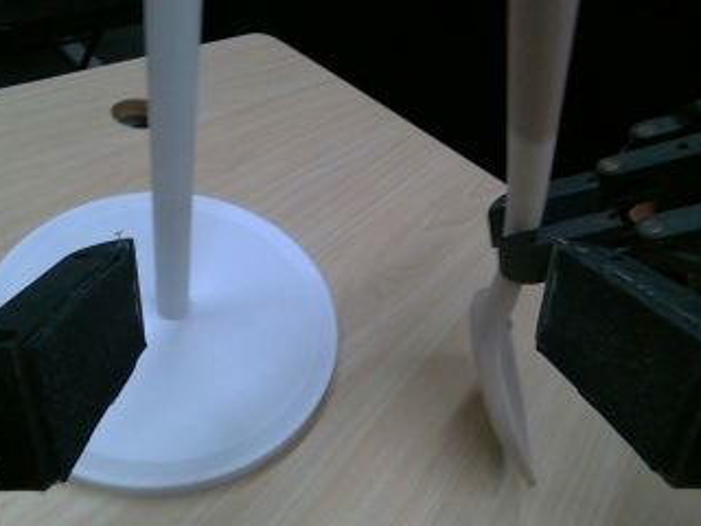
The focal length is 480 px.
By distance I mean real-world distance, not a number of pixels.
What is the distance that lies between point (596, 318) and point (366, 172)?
15.08 inches

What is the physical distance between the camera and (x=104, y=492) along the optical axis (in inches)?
8.50

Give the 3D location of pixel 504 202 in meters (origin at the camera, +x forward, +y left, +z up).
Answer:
(0.189, -0.059, 0.023)

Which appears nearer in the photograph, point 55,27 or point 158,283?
point 158,283

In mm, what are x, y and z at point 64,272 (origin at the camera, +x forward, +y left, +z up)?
(79, 50, -2)

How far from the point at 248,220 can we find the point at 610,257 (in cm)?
28.6

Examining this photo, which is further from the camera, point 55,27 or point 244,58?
point 55,27

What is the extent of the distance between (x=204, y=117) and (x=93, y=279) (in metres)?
0.401

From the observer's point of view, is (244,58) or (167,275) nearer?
(167,275)

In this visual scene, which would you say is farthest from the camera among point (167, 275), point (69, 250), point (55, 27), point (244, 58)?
point (55, 27)

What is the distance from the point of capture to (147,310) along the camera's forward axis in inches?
10.91

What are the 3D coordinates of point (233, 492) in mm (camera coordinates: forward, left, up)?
(235, 59, -116)

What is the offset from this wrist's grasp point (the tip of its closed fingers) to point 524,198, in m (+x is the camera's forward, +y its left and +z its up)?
(0.056, -0.059, 0.024)

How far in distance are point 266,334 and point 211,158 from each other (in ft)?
0.616

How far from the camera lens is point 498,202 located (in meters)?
0.192

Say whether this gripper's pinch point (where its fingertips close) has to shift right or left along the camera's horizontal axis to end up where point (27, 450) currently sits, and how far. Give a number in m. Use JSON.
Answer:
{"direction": "left", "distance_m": 0.046}

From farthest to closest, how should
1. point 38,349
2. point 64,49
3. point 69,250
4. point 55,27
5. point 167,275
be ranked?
point 64,49 > point 55,27 > point 69,250 > point 167,275 > point 38,349

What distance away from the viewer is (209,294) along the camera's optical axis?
29.7 centimetres

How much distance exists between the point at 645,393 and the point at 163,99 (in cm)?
17.3

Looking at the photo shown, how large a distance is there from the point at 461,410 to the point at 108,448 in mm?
208

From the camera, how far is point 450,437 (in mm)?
295

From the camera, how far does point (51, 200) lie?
320 mm

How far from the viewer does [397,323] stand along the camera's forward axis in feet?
1.127

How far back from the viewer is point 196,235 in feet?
1.068

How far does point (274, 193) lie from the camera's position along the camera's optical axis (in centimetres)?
39.7

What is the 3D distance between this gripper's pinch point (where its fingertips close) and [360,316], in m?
0.228

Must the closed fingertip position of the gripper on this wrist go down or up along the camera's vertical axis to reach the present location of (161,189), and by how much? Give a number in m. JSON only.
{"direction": "up", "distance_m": 0.035}
